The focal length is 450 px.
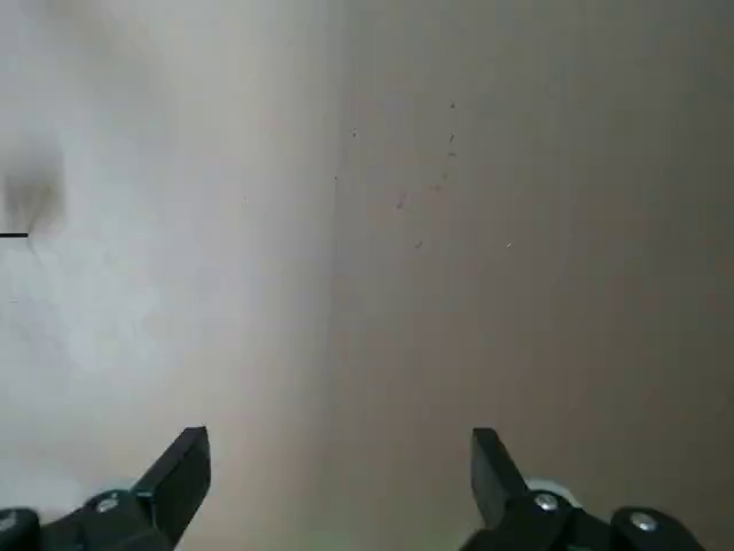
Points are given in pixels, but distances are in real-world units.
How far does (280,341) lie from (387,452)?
212 millimetres

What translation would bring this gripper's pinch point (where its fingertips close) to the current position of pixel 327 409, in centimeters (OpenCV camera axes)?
(-4.7, 12.3, 44.4)

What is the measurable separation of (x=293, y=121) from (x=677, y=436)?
0.644 m

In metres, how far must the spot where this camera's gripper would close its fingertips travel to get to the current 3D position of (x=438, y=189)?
0.429

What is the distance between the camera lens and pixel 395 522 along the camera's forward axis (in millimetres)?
626

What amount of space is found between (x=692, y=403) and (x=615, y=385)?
0.104m

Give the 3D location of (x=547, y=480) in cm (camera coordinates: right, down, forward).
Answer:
(24.5, 27.8, 60.4)

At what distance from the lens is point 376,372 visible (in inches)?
23.12

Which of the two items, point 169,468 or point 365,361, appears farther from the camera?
point 365,361

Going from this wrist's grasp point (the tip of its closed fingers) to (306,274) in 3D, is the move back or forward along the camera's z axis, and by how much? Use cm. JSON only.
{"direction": "forward", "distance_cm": 41.2}

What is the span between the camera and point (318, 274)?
567 millimetres

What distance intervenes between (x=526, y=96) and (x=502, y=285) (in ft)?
0.742

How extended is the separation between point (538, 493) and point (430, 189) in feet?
1.545

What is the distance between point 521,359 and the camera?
576 millimetres

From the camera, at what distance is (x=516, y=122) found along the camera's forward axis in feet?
1.722

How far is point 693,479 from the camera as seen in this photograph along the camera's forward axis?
59.6cm

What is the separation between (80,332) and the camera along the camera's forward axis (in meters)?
0.594

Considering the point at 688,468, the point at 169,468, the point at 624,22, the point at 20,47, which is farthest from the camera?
the point at 688,468

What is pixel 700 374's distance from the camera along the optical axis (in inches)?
22.44

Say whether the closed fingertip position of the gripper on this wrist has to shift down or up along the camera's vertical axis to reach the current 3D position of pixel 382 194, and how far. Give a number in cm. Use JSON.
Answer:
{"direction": "up", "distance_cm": 15.6}

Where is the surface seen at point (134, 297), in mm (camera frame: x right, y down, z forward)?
(-308, 27, 583)

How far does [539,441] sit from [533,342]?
140 mm

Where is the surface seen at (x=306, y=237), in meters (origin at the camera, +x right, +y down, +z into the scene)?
(-0.078, -0.051, 0.559)

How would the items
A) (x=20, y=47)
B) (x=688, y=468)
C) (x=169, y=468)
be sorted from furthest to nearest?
(x=688, y=468) > (x=20, y=47) > (x=169, y=468)

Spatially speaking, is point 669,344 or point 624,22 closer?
point 624,22

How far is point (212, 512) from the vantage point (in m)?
0.635

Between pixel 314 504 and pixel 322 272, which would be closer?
pixel 322 272
